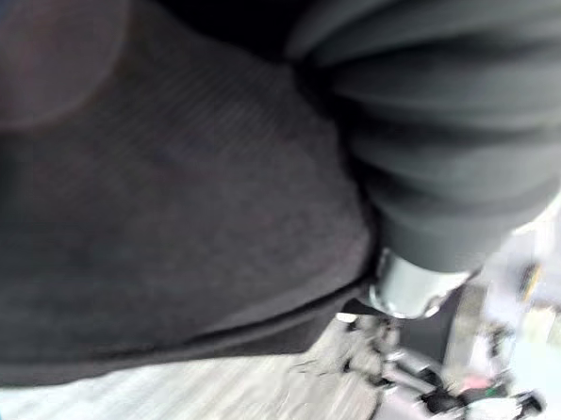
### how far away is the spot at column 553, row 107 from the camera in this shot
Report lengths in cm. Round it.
5 cm

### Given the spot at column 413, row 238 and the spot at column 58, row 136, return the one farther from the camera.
the spot at column 413, row 238

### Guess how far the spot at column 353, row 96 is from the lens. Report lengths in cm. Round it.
7 cm

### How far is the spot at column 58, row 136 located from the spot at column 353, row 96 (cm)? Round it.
6 cm

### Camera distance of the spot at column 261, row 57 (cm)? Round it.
6 cm

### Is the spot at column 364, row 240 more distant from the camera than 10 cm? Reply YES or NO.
NO

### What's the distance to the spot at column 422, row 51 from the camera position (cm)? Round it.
5 cm

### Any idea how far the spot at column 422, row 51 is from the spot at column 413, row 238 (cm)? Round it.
4 cm

